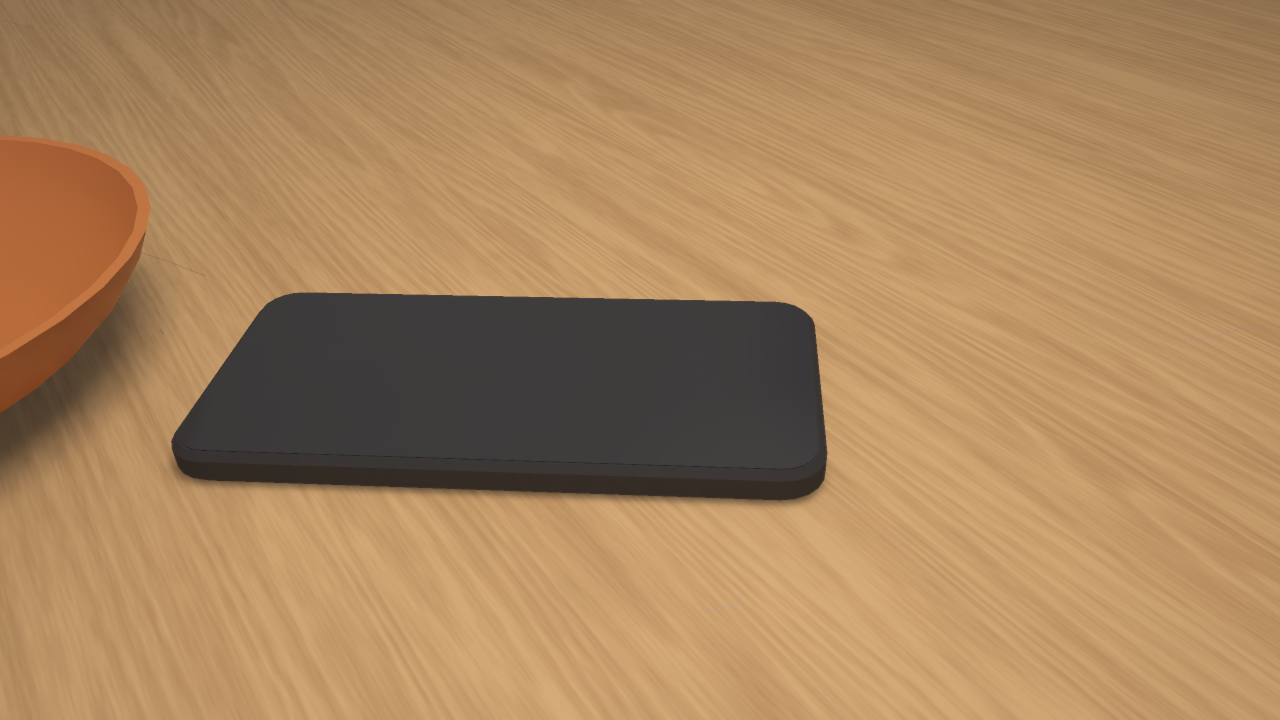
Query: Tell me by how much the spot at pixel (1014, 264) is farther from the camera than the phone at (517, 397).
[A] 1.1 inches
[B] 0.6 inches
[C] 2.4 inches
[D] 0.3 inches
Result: [C]
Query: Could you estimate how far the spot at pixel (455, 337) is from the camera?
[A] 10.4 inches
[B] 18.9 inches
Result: [A]
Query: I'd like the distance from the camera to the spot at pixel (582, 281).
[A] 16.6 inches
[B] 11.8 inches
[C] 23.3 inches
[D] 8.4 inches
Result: [B]
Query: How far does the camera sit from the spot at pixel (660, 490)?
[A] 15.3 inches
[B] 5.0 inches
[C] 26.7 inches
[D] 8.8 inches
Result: [D]
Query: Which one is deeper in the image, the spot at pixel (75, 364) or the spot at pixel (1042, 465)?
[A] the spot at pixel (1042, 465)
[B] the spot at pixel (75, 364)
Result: [B]
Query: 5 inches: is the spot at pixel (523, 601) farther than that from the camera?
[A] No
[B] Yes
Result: [B]
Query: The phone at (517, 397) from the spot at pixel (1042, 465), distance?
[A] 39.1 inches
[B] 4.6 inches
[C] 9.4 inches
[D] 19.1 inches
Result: [B]
